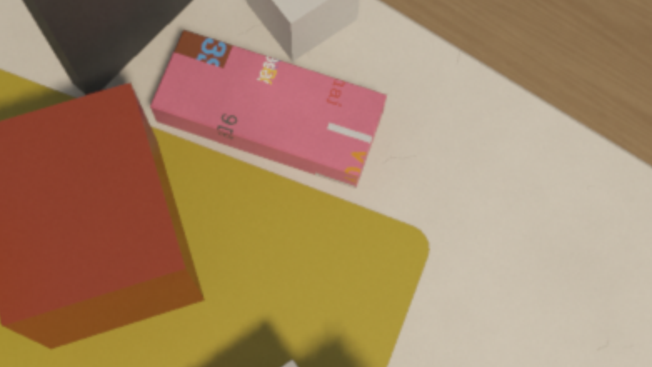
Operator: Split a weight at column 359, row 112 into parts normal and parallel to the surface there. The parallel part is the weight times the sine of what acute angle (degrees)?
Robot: 0
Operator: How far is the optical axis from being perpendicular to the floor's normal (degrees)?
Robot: 72
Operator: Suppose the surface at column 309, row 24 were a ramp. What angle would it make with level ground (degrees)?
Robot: 90
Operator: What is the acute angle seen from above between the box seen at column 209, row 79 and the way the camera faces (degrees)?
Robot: 74
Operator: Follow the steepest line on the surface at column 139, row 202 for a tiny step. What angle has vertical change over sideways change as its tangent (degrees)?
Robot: 0
